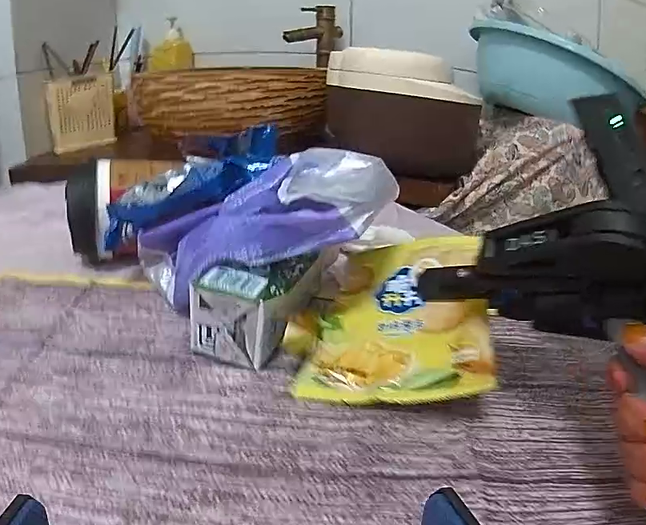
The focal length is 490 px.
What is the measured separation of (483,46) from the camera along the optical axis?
31.27 inches

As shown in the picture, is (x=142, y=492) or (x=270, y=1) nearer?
(x=142, y=492)

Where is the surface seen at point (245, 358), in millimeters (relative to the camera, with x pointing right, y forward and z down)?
(-42, 264, 52)

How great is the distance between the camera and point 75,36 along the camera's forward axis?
36.68 inches

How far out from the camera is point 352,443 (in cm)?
22.1

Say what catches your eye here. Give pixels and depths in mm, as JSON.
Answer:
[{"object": "yellow chip bag", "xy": [394, 334], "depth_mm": 267}, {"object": "cloth-covered tabletop", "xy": [73, 462], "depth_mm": 188}, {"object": "carton", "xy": [234, 319], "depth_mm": 256}]

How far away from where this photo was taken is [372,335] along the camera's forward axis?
27.0cm

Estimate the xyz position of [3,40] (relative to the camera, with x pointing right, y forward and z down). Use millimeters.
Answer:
(-587, 752, -478)

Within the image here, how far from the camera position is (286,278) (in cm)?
27.3

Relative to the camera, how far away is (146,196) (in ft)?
1.003

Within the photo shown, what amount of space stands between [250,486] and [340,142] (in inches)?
24.01

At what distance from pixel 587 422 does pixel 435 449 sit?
0.108 m

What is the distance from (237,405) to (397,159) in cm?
53.4

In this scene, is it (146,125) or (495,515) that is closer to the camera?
(495,515)

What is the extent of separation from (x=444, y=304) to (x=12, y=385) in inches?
9.74

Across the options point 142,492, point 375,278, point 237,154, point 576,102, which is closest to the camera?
point 142,492

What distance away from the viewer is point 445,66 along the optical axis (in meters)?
0.684

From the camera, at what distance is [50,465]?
7.24 inches
